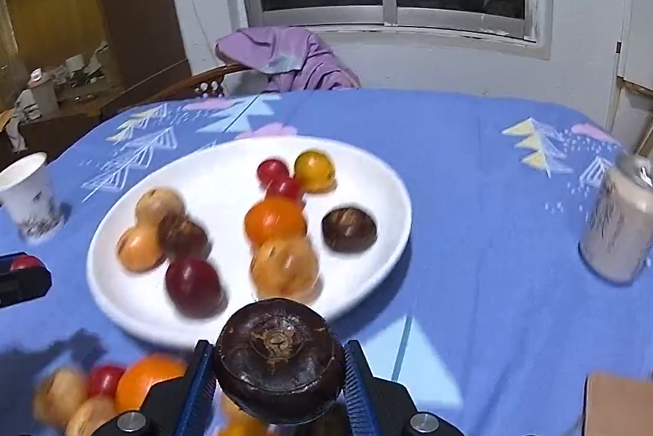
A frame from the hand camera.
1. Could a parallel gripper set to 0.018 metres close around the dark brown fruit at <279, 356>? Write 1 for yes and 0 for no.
0
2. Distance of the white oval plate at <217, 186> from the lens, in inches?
14.7 inches or so.
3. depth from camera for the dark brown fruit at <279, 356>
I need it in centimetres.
Approximately 11.3 centimetres.
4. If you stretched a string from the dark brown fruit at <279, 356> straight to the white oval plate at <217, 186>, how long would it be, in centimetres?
The distance is about 28.6 centimetres.
